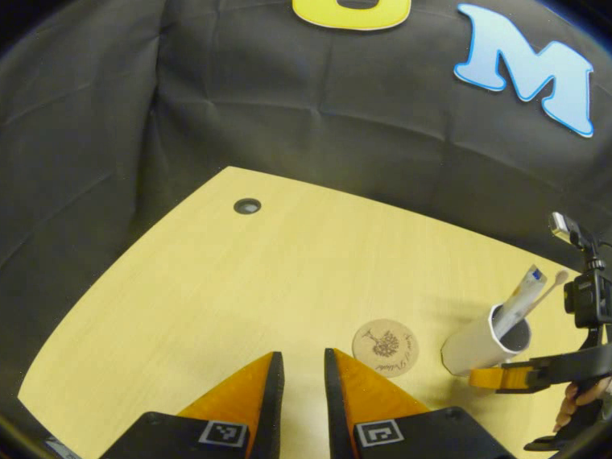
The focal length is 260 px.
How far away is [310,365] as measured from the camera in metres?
0.26

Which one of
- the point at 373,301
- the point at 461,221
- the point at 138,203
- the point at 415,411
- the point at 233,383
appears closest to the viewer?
the point at 415,411

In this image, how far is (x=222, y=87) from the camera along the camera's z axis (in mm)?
603

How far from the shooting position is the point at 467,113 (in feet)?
1.47

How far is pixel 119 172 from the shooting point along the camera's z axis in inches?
25.33

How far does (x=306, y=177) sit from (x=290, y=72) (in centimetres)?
34.0

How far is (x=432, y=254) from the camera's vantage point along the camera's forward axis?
17.68 inches

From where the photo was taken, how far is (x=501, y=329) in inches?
8.17

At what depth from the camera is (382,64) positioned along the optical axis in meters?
0.46

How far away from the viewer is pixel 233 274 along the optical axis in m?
0.36

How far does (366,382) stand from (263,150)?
709mm

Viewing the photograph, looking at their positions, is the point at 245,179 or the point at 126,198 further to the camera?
the point at 126,198

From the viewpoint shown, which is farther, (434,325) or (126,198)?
(126,198)

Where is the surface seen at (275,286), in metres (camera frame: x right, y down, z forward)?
(-0.043, 0.093, 0.357)

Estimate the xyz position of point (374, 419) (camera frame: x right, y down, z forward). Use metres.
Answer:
(0.027, 0.080, 0.068)

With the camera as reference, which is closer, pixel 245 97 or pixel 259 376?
pixel 259 376

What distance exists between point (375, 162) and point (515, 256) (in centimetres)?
45.0

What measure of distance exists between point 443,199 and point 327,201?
1.014ft

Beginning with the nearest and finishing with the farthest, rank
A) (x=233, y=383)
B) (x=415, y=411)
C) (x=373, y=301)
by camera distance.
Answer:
(x=415, y=411) → (x=233, y=383) → (x=373, y=301)

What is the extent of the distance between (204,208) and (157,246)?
14.0 cm

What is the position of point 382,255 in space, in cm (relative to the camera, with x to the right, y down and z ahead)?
(13.6, 5.1, 43.3)

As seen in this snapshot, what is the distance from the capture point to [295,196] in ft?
1.83

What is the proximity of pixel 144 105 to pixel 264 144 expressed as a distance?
456 mm
